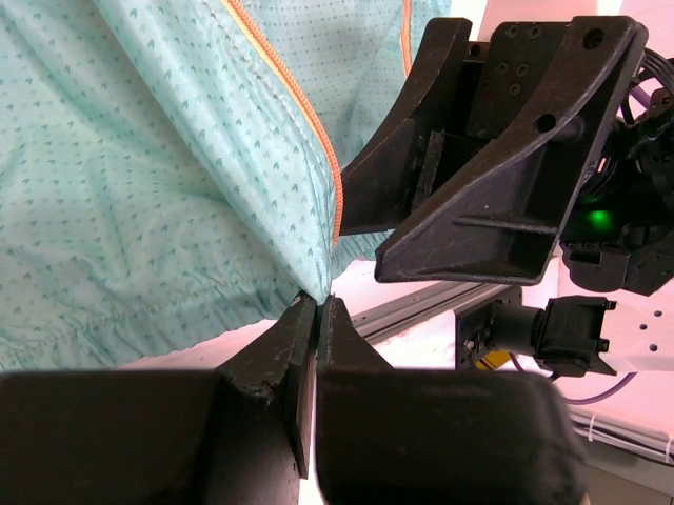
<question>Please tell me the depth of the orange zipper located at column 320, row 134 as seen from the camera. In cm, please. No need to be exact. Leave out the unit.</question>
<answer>15</answer>
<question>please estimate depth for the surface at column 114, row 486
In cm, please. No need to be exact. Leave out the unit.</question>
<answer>3</answer>
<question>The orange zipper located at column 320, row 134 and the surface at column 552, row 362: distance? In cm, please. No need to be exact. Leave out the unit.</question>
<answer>43</answer>
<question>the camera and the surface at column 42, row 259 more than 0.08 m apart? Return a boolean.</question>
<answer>True</answer>
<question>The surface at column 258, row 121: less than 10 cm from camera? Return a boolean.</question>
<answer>False</answer>
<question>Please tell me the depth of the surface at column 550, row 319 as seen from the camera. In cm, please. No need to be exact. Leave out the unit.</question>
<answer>48</answer>
